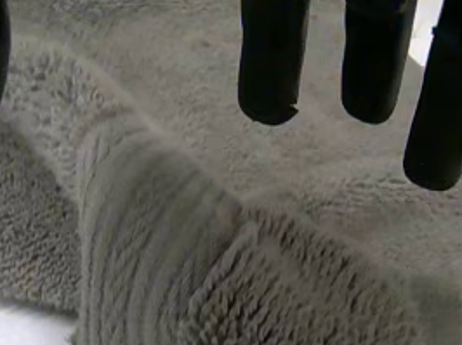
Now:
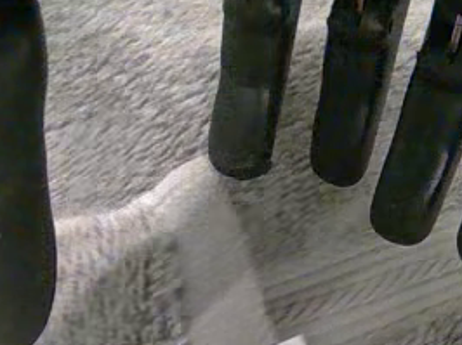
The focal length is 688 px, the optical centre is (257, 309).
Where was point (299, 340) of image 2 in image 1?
moved
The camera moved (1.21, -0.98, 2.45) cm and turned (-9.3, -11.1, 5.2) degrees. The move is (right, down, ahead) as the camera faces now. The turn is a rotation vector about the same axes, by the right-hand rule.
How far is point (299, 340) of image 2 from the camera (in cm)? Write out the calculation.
Same point in image 1: it moved, so can't triangulate
Depth: about 16.6 cm
